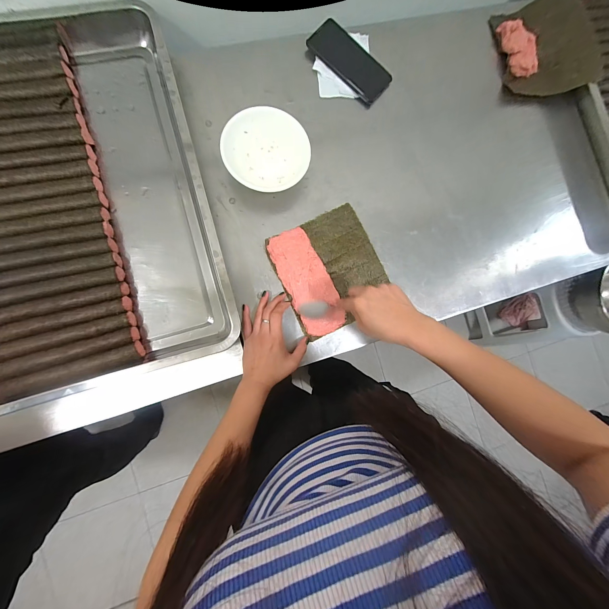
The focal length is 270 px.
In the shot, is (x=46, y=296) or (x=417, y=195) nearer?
(x=46, y=296)

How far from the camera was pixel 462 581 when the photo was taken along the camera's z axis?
120mm

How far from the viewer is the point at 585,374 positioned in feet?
4.831

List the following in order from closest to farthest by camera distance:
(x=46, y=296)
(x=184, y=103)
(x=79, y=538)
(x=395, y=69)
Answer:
(x=46, y=296) < (x=184, y=103) < (x=395, y=69) < (x=79, y=538)

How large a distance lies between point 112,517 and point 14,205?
1358mm

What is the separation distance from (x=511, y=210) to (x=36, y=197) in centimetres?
85.6

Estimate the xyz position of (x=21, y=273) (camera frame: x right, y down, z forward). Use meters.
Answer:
(-0.420, -0.046, 0.399)

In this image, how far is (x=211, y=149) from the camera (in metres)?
0.476

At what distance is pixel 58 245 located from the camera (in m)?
0.416

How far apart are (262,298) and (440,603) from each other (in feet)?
1.296

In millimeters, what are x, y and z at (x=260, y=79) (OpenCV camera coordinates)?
(-83, -425, 507)

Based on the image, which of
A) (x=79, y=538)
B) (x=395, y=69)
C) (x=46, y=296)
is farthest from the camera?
(x=79, y=538)

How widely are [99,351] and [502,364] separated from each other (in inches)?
21.57

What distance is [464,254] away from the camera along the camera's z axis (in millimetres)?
535

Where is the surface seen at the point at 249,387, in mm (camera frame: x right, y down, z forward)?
(-84, 127, 410)

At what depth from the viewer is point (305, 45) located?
0.512 metres

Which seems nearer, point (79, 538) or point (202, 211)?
point (202, 211)

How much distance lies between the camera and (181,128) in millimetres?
425

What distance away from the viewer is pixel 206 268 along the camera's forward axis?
0.462 metres

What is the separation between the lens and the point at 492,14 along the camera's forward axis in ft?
1.889

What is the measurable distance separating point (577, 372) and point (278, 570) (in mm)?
2047

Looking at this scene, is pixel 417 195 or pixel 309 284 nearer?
pixel 309 284

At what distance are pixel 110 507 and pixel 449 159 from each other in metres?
1.731
